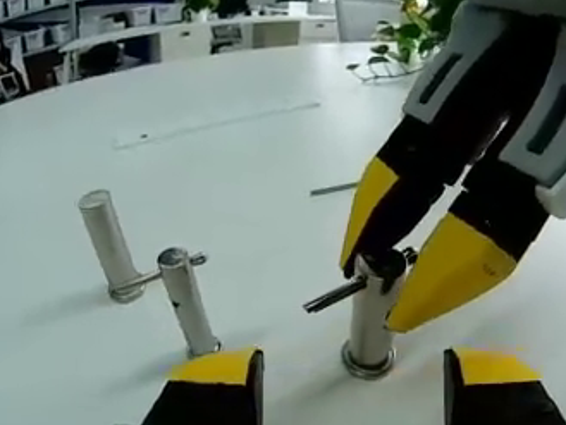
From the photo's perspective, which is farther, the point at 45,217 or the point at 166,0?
the point at 166,0

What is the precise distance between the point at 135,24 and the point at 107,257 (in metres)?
5.132

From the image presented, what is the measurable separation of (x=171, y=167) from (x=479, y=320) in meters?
0.305

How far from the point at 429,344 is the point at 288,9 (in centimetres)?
397.3

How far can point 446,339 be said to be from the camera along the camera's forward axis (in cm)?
17.1

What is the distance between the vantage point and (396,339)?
0.576 feet

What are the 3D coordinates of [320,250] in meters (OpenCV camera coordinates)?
(0.025, 0.025, 0.242)

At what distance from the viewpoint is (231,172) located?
0.340m

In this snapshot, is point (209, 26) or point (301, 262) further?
point (209, 26)

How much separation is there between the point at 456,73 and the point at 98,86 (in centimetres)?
83.3

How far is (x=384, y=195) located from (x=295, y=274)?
10.4cm

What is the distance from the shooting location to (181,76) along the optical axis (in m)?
0.748

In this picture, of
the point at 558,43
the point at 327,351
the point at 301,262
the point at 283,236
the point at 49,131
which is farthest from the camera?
the point at 49,131

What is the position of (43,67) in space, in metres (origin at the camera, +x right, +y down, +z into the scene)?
(-3.290, -1.804, 3.822)

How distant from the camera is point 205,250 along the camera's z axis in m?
0.246

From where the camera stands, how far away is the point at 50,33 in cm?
377.3

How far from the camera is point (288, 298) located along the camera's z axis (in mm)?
206

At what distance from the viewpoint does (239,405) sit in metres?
0.081

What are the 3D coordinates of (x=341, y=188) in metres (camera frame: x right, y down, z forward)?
(0.050, -0.021, 0.309)

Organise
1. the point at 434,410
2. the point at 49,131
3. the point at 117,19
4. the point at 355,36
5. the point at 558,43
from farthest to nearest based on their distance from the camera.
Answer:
the point at 117,19 > the point at 355,36 > the point at 49,131 > the point at 434,410 > the point at 558,43

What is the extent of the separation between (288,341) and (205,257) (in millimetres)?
67

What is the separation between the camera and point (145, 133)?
0.445m

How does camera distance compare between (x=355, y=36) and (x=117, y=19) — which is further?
(x=117, y=19)
